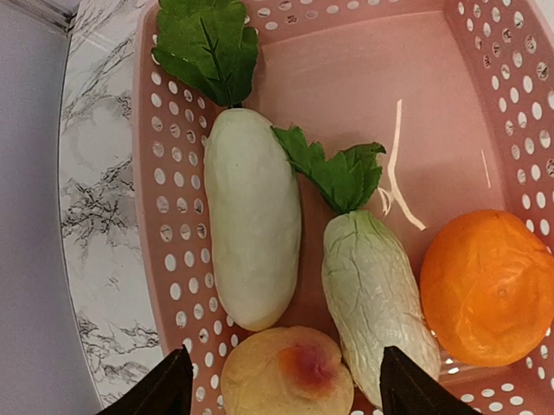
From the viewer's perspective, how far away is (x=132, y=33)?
24.8 cm

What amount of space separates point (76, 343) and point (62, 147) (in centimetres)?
24.2

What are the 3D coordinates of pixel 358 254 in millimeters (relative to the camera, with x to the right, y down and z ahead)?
(36, 19, 133)

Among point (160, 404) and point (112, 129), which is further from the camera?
point (112, 129)

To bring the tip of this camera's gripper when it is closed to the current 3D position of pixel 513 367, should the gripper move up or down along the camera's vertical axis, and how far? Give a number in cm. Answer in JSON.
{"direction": "down", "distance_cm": 5.3}

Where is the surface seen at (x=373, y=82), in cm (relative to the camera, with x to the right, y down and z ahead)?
(6.1, -8.8, 17.6)

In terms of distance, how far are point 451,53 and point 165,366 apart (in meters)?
0.237

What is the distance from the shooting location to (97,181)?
0.826 feet

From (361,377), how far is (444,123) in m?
0.161

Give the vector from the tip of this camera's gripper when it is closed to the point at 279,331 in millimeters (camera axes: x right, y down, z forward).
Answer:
(-3, 10, 54)

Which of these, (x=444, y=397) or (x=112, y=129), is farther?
(x=112, y=129)

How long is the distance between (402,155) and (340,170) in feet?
0.174

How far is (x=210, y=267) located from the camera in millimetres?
170

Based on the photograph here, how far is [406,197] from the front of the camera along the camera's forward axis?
0.170m

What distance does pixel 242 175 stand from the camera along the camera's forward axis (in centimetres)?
14.8

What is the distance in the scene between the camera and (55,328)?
0.271 m

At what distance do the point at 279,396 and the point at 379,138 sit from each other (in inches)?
6.18

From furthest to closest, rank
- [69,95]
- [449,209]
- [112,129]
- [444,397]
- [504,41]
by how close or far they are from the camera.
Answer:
[69,95]
[112,129]
[449,209]
[504,41]
[444,397]

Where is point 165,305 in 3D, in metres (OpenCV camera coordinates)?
(-0.057, 0.045, 0.129)

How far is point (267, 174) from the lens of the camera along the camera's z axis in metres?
0.149

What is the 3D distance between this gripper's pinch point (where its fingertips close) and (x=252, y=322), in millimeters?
62

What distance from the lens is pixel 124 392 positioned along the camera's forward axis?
0.803 feet

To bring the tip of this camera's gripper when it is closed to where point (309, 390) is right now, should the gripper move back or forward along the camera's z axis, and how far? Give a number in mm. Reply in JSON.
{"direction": "forward", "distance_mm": 20}

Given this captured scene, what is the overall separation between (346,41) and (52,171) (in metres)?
0.363

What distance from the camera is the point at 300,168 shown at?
0.154 meters

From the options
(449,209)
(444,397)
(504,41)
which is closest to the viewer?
(444,397)
